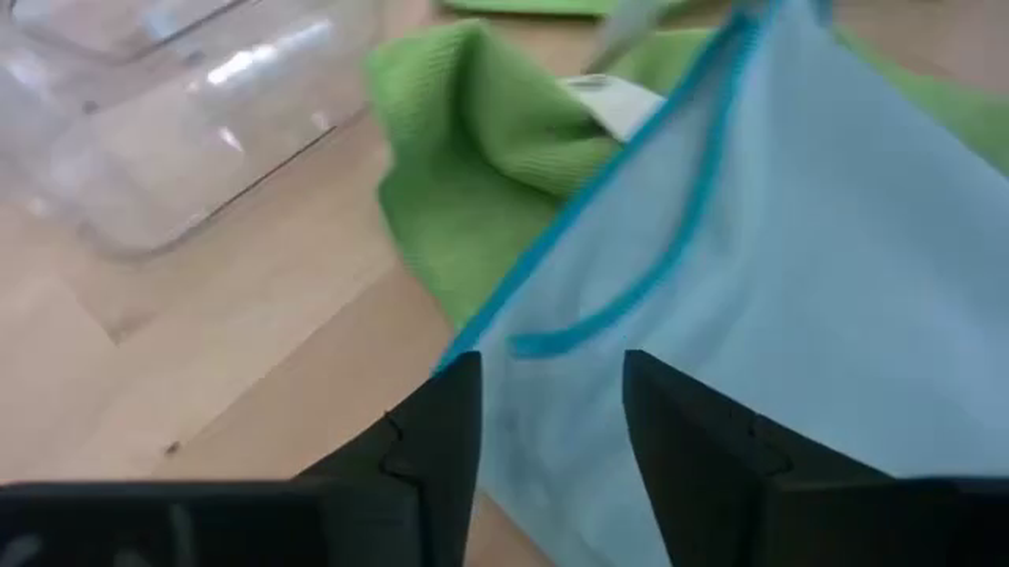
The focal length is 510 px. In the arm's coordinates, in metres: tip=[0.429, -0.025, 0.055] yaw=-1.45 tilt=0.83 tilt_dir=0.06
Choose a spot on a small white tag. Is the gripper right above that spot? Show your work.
Small white tag: at (621, 103)
Spot straight below the gripper: (533, 423)
Offset right in the image ≈ 0.031 m
Offset up in the image ≈ 0.104 m
Image right, in the arm's axes = (cos(yaw), sin(yaw)) = (cos(-1.45), sin(-1.45)) = (0.121, -0.993)
Image up, in the arm's axes = (-sin(yaw), cos(yaw)) = (0.993, 0.121)
Move = offset right * image right + offset up * image up = 0.031 * (0.121, -0.993) + 0.104 * (0.993, 0.121) = (0.107, -0.018) m
Target = tip + move = (0.429, -0.025) + (0.107, -0.018) = (0.536, -0.043) m
Distance to move = sqrt(0.107^2 + (-0.018)^2) = 0.109 m
Lined up (within 0.02 m)? 0.109 >= 0.02, so no
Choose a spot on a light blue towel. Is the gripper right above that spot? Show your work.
Light blue towel: at (776, 251)
Spot straight below the gripper: (533, 423)
Offset right in the image ≈ 0.081 m
Offset up in the image ≈ 0.056 m
Image right, in the arm's axes = (cos(yaw), sin(yaw)) = (cos(-1.45), sin(-1.45)) = (0.121, -0.993)
Image up, in the arm's axes = (-sin(yaw), cos(yaw)) = (0.993, 0.121)
Move = offset right * image right + offset up * image up = 0.081 * (0.121, -0.993) + 0.056 * (0.993, 0.121) = (0.065, -0.074) m
Target = tip + move = (0.429, -0.025) + (0.065, -0.074) = (0.494, -0.099) m
Distance to move = sqrt(0.065^2 + (-0.074)^2) = 0.098 m
Lined up (within 0.02 m)? 0.098 >= 0.02, so no
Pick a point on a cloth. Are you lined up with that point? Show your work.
Cloth: at (498, 142)
Spot straight below the gripper: (533, 423)
Offset right in the image ≈ -0.011 m
Offset up in the image ≈ 0.102 m
Image right, in the arm's axes = (cos(yaw), sin(yaw)) = (cos(-1.45), sin(-1.45)) = (0.121, -0.993)
Image up, in the arm's axes = (-sin(yaw), cos(yaw)) = (0.993, 0.121)
Move = offset right * image right + offset up * image up = -0.011 * (0.121, -0.993) + 0.102 * (0.993, 0.121) = (0.100, 0.023) m
Target = tip + move = (0.429, -0.025) + (0.100, 0.023) = (0.529, -0.002) m
Distance to move = sqrt(0.100^2 + 0.023^2) = 0.103 m
Lined up (within 0.02 m)? 0.103 >= 0.02, so no
